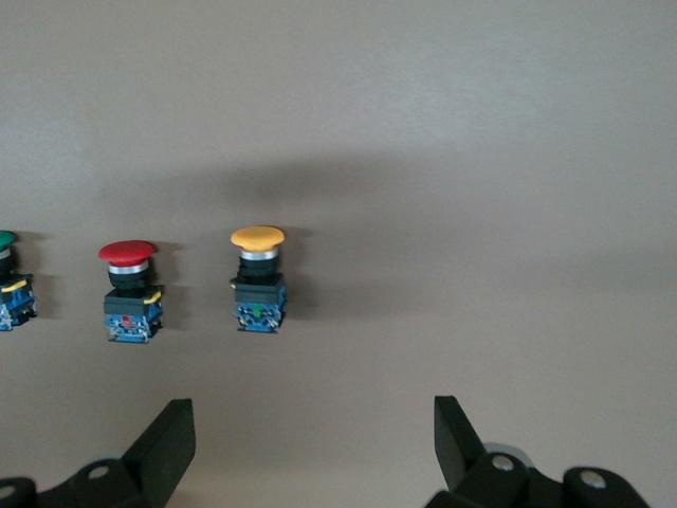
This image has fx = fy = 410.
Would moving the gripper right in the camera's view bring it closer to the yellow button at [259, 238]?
no

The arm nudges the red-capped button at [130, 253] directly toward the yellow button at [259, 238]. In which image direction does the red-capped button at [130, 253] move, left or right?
right

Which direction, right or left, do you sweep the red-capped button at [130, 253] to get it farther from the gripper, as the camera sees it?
left

